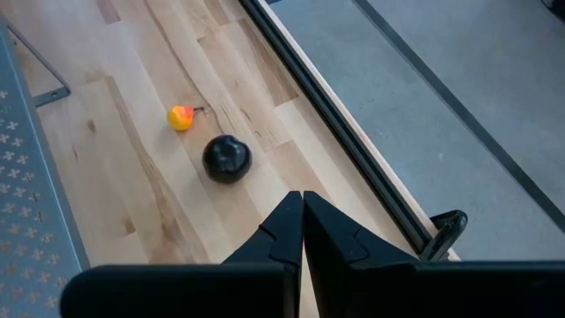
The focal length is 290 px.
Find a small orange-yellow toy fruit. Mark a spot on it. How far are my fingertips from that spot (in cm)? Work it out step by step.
Where the fingertips would meet: at (309, 206), depth ≈ 10.9 cm
Small orange-yellow toy fruit: at (181, 113), depth ≈ 35.9 cm
Ahead = object depth − fingertip depth = 35.9 − 10.9 = 25.0 cm
Right of the fingertips ≈ -13.5 cm
Down from the fingertips ≈ -7.3 cm
Total distance = √(ahead² + right² + down²) = √(25.0² + (-13.5)² + (-7.3)²) = 29.3 cm
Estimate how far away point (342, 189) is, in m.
0.366
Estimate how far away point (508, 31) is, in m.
1.802
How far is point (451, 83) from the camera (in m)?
1.599
